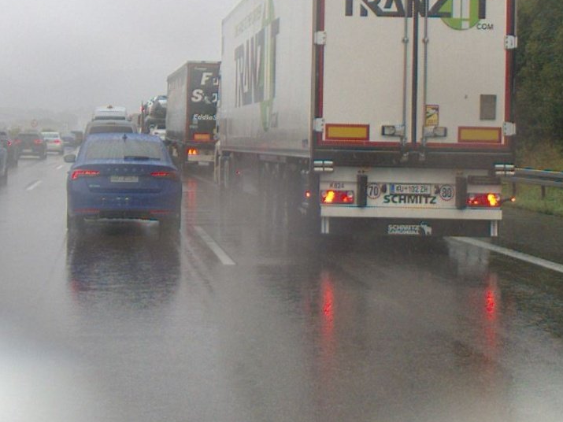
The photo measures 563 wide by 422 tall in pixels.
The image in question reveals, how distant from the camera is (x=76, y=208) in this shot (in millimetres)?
18268

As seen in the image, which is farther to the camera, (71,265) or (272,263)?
(71,265)

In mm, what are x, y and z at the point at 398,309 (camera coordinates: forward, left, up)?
(40941, -3649, -2942)

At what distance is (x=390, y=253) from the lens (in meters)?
41.0

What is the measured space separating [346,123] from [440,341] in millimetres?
25502

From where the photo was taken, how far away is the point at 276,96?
15973 millimetres

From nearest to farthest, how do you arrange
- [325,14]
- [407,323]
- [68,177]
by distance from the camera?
[325,14] < [68,177] < [407,323]

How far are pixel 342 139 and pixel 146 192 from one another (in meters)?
3.59

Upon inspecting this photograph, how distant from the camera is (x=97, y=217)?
18475 mm

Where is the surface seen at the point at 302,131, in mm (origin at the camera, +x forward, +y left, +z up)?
(16108, -258, 953)

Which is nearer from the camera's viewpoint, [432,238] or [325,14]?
[325,14]

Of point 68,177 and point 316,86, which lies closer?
point 316,86

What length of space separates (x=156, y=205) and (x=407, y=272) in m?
23.3

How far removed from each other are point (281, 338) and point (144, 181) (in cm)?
356

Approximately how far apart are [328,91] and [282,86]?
59 cm

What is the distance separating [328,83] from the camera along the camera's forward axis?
52.5ft

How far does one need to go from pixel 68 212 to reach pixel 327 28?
15.6ft

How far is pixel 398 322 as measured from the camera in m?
40.9

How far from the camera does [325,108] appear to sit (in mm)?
16078

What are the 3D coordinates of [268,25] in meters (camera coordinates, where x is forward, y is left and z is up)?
(15.93, 0.16, 2.22)

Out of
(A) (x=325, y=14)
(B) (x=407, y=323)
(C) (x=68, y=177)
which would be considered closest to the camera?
(A) (x=325, y=14)

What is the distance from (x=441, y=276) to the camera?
40.9 meters

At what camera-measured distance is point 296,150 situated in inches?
710
